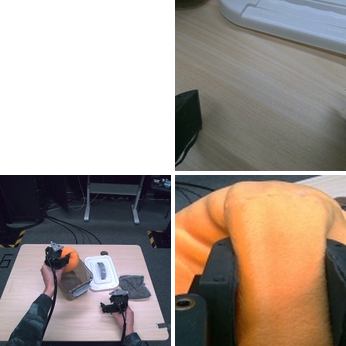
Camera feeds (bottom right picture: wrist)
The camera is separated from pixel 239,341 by 9 cm.
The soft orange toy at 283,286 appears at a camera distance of 9 cm.
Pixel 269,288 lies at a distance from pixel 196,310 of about 3 cm.
